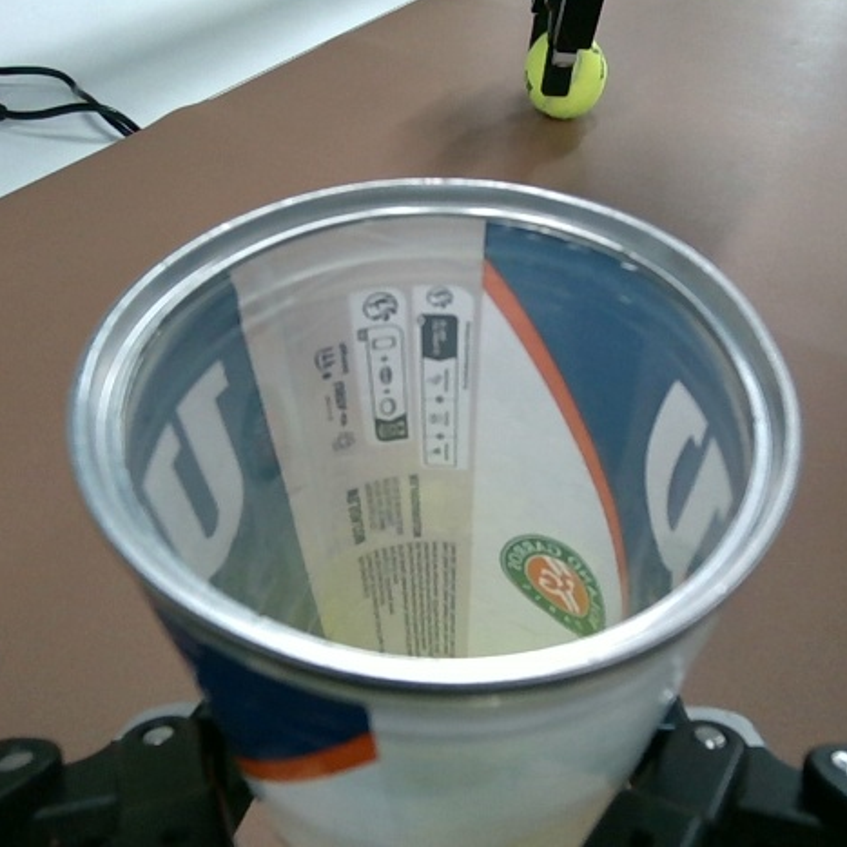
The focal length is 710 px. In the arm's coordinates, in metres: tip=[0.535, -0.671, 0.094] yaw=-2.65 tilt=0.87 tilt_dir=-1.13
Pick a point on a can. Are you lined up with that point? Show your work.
Can: pixel (432, 448)
Spot straight below the gripper: (453, 813)
Offset right in the picture ≈ -0.006 m
Offset up in the picture ≈ 0.041 m
Picture right, in the arm's axes = (cos(yaw), sin(yaw)) = (cos(-2.65), sin(-2.65)) = (-0.882, -0.472)
Picture up, in the arm's axes = (-sin(yaw), cos(yaw)) = (0.472, -0.882)
Move = offset right × picture right + offset up × picture up = -0.006 × (-0.882, -0.472) + 0.041 × (0.472, -0.882) = (0.025, -0.033) m
Target = tip + move = (0.535, -0.671) + (0.025, -0.033) = (0.560, -0.704) m
Distance to move = √(0.025² + (-0.033)²) = 0.041 m
Lined up (within 0.02 m)? 0.041 ≥ 0.02, so no
